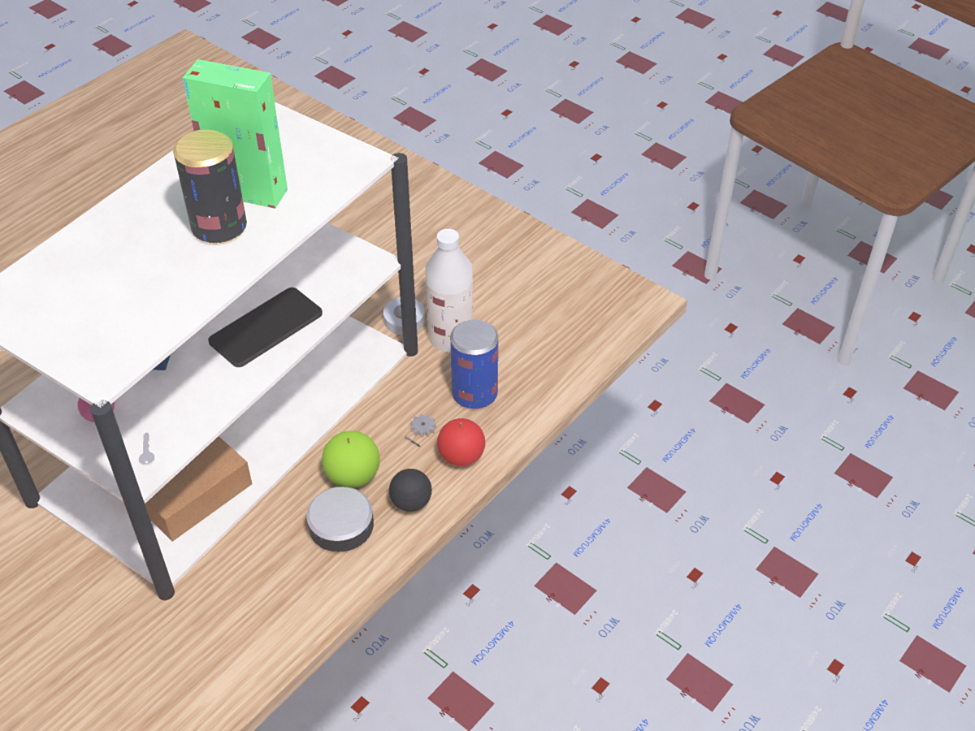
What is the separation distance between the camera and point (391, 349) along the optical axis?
71.53 inches

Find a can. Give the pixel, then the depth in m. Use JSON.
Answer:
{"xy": [474, 364], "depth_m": 1.673}

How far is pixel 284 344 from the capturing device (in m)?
1.581

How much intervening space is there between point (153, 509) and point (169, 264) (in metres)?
0.337

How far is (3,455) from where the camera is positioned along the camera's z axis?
5.075ft

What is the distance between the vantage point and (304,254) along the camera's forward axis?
1.696 metres

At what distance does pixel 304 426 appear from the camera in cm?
171.7

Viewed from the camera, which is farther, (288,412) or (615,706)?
(615,706)

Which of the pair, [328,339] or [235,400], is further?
[328,339]

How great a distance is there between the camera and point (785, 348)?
2.753 meters

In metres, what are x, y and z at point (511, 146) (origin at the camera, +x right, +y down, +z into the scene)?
(0.063, -0.577, 3.243)

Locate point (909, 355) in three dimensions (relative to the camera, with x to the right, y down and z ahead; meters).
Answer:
(0.940, -0.023, 2.739)

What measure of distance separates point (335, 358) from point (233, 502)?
0.931 ft

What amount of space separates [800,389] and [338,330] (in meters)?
1.229

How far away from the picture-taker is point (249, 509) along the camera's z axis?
1627 millimetres

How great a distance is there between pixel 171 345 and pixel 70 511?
1.341 ft

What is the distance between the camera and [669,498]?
97.33 inches

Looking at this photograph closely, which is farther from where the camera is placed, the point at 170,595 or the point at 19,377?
the point at 19,377
